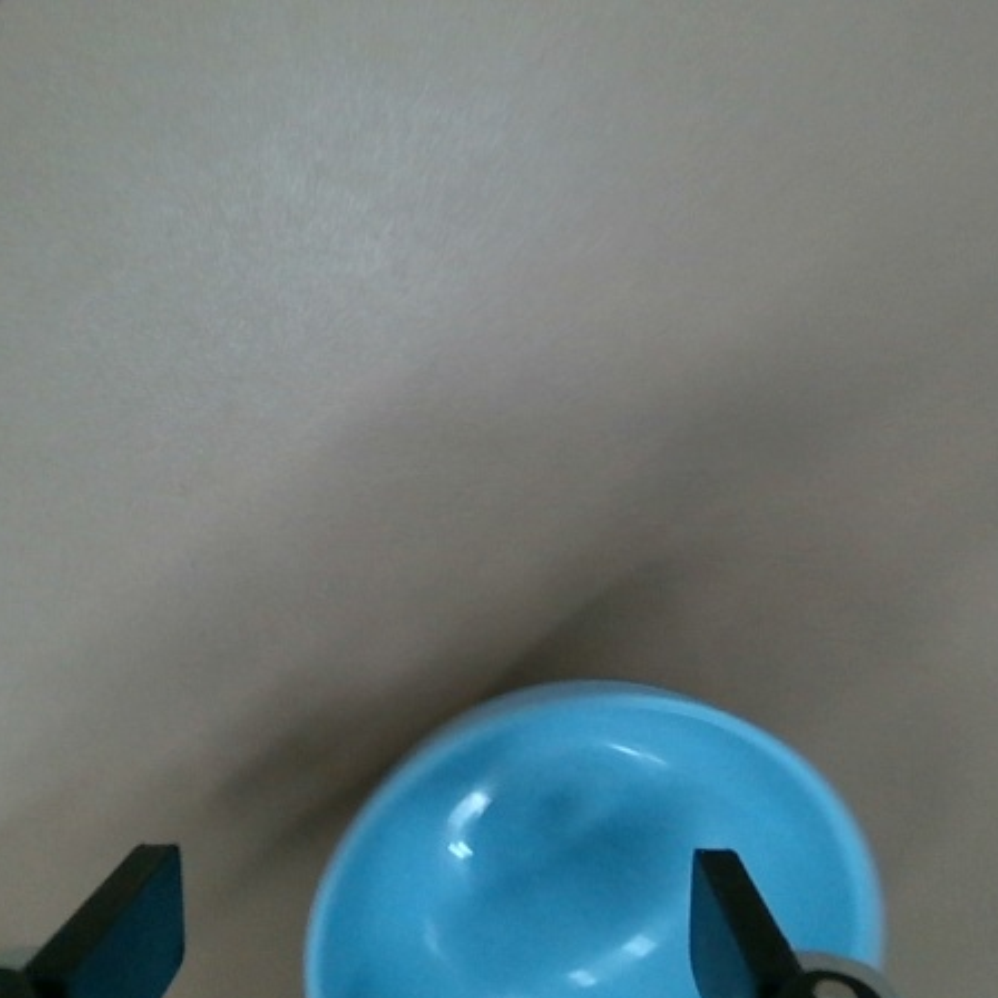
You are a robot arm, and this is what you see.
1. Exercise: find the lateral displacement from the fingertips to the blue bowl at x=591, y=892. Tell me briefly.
Something like 3.8 cm to the right.
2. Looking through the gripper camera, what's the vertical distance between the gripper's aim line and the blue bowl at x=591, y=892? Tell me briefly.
A correction of 4.5 cm down.
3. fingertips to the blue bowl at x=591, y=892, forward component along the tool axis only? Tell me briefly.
Estimated 7.9 cm.
